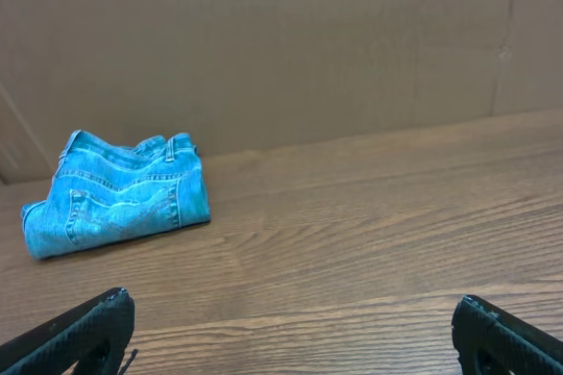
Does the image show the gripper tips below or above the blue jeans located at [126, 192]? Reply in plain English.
In the image, the gripper tips are below the blue jeans located at [126, 192].

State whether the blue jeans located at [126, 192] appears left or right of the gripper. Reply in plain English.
Compared with the jaws, the blue jeans are off to the left.

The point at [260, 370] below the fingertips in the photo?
Yes.

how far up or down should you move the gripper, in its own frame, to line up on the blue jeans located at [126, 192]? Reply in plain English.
In gripper coordinates, the vertical correction needed to align with the blue jeans located at [126, 192] is 12.7 centimeters down.

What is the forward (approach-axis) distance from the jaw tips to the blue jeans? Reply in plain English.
The gripper's remaining advance to be level with the blue jeans is 32.4 centimeters.

